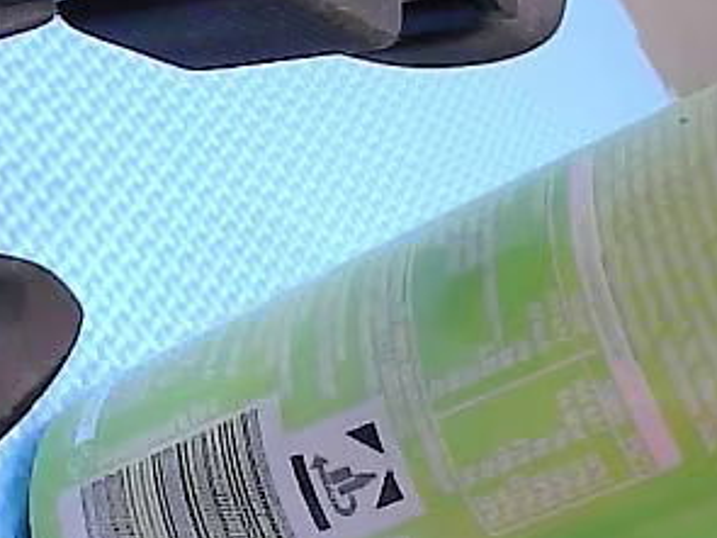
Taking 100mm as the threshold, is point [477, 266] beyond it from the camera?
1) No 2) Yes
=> 2) Yes
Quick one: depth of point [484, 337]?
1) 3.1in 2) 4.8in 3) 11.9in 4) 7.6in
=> 4) 7.6in
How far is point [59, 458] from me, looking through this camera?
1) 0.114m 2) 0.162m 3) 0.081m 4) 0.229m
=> 4) 0.229m
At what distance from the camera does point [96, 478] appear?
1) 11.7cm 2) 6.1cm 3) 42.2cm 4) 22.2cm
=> 4) 22.2cm
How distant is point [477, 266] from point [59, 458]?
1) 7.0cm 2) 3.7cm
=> 1) 7.0cm
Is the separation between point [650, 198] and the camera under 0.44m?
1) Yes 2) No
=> 1) Yes
